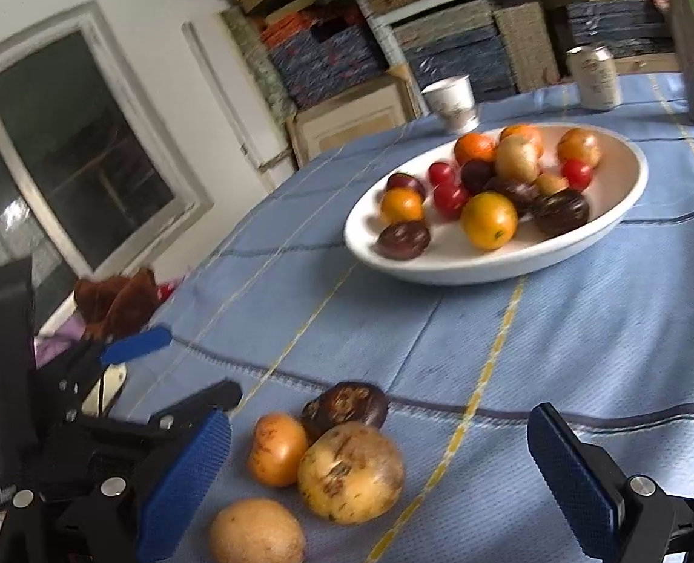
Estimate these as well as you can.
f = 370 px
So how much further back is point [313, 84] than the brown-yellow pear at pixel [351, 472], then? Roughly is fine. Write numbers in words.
One thousand four hundred seventy-five millimetres
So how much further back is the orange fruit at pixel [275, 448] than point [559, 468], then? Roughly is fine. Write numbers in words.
Eighty-eight millimetres
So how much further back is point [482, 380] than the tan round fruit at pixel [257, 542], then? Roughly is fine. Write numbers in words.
Fifty-five millimetres
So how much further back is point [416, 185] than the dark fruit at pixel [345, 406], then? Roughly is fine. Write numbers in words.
One hundred forty-nine millimetres
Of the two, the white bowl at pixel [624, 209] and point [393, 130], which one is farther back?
Point [393, 130]
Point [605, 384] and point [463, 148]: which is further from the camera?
Point [463, 148]
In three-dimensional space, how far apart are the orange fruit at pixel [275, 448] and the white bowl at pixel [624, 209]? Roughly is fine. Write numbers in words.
Two hundred twenty-nine millimetres
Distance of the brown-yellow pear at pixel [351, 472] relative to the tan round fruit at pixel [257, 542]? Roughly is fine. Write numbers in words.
Fifty-two millimetres
